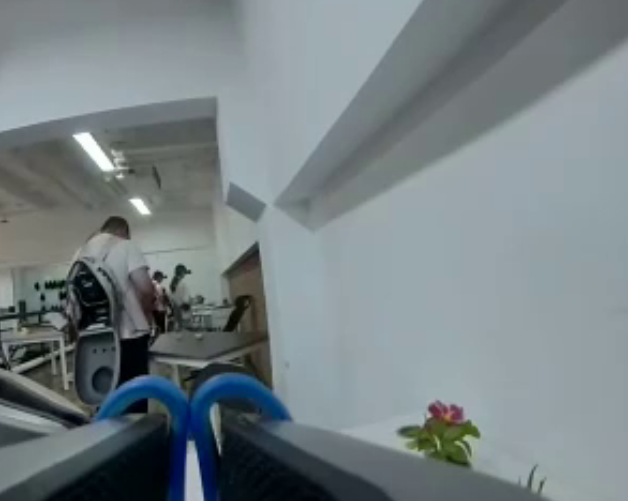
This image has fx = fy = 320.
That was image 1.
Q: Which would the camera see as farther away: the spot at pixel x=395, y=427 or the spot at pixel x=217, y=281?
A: The spot at pixel x=217, y=281.
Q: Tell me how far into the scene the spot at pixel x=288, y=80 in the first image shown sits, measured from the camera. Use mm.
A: 1013 millimetres.
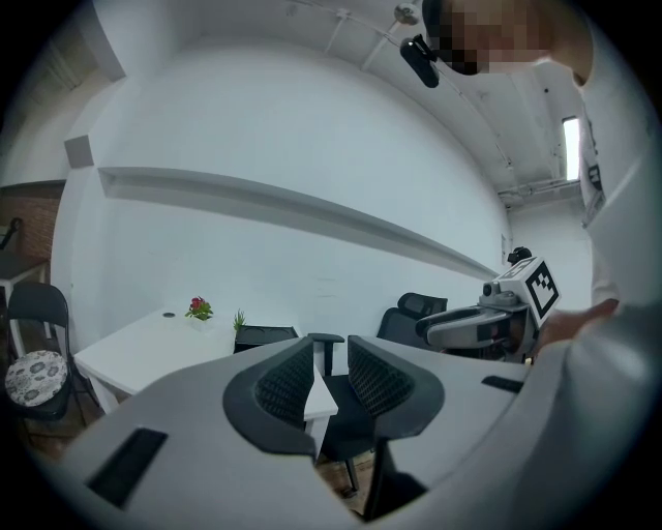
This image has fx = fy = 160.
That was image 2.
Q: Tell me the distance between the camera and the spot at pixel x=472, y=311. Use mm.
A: 176 millimetres.
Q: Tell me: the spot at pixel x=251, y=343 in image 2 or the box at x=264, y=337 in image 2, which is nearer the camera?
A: The spot at pixel x=251, y=343 in image 2.
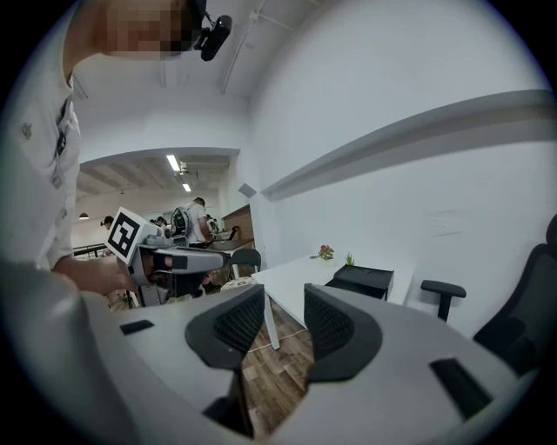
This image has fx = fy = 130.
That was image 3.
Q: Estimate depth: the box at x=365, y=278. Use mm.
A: 474 millimetres.
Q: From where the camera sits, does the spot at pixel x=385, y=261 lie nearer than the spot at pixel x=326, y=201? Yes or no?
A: Yes.
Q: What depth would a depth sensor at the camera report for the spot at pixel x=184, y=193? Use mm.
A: 4367 millimetres.
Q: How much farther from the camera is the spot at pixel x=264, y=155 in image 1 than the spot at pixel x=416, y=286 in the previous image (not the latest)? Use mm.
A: 318 millimetres.
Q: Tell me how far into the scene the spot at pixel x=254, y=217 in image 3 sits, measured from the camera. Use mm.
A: 1854 millimetres.
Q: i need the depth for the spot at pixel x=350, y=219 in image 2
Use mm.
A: 944 millimetres.
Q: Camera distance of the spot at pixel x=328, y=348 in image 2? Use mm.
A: 896 millimetres.
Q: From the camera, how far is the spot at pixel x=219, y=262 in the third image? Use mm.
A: 181 millimetres.
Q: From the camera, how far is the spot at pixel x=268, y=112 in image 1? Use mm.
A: 1289 millimetres.
